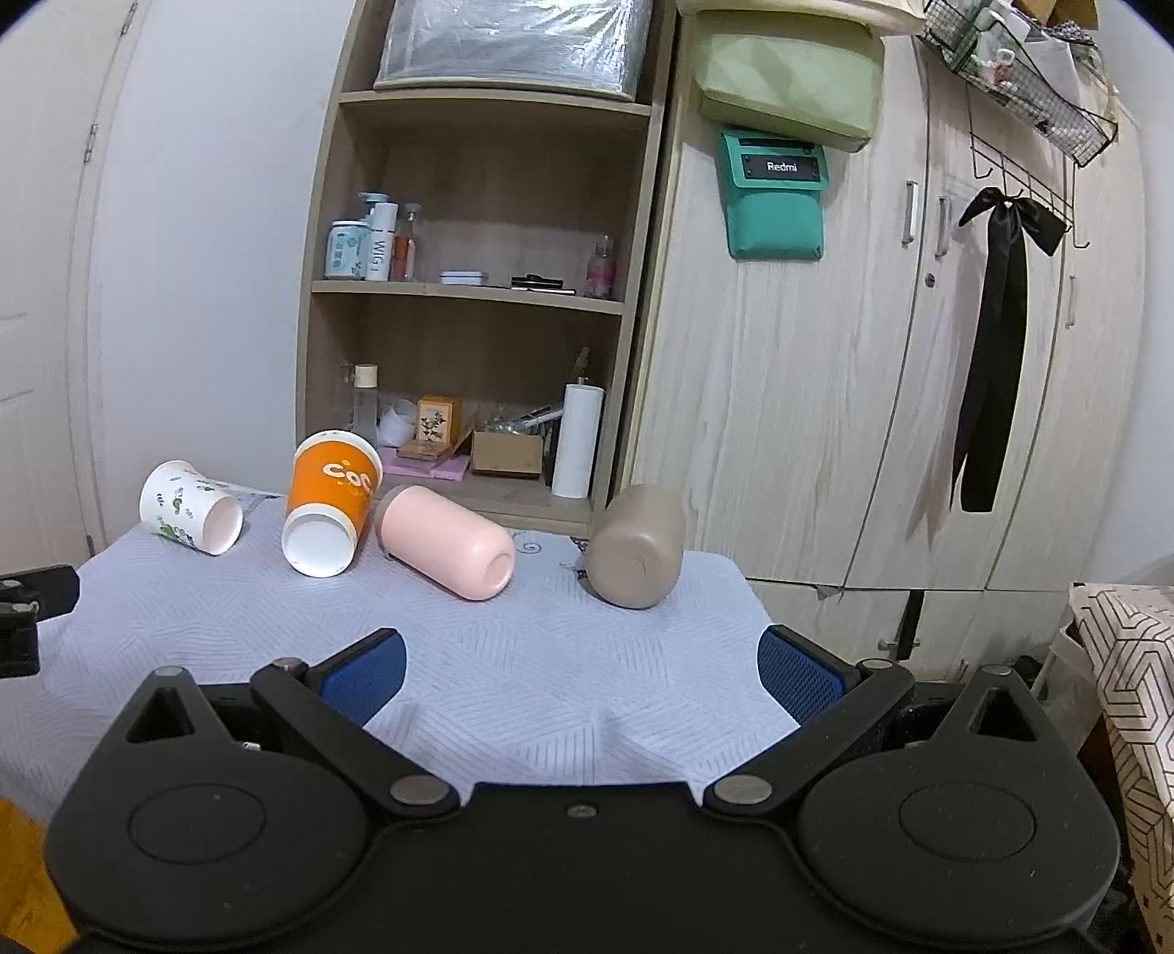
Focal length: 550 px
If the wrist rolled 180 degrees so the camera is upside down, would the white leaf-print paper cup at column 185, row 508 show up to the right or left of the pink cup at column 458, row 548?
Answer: Right.
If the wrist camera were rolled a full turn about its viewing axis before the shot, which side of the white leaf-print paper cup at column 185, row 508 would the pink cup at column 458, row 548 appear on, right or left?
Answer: Right.
